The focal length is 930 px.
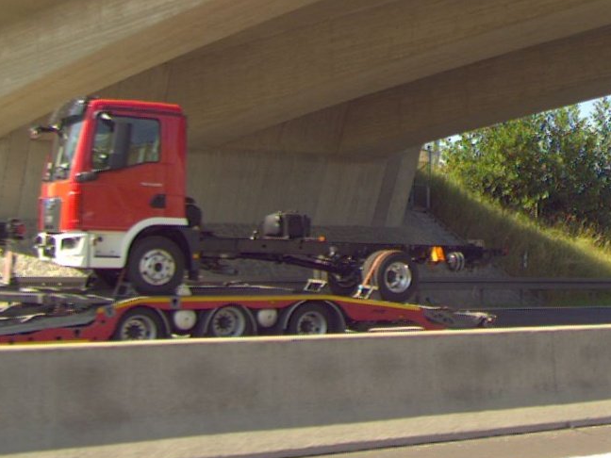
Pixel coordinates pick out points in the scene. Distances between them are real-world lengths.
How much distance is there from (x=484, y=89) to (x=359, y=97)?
452cm

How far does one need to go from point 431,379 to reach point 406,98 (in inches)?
817

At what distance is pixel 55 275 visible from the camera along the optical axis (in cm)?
1288

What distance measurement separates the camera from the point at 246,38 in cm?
2379

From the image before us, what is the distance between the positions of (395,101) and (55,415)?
884 inches

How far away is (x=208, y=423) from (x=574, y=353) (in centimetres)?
330

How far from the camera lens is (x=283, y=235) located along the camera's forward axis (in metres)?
13.9

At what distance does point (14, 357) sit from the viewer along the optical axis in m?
5.80

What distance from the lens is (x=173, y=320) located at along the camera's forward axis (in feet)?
42.2

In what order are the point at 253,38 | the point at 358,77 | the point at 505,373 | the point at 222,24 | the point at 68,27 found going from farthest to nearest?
1. the point at 253,38
2. the point at 358,77
3. the point at 68,27
4. the point at 222,24
5. the point at 505,373

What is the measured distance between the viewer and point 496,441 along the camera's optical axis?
6.68 m

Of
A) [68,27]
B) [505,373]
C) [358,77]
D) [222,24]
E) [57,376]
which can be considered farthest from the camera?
[358,77]

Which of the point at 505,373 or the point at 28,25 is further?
the point at 28,25

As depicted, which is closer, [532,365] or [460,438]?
[460,438]

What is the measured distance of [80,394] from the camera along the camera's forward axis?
233 inches

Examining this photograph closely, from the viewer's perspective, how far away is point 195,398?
6.29m

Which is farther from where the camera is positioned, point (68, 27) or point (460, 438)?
point (68, 27)

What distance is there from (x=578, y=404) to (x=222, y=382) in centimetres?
309

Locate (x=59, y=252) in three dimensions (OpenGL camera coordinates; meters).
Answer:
(-3.27, -0.31, -12.80)

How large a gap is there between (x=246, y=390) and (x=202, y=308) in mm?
6718

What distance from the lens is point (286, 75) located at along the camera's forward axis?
22747mm

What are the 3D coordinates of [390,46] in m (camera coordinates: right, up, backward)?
(1.93, 3.90, -20.55)

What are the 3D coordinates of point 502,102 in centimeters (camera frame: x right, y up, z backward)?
(543, 335, -2517)
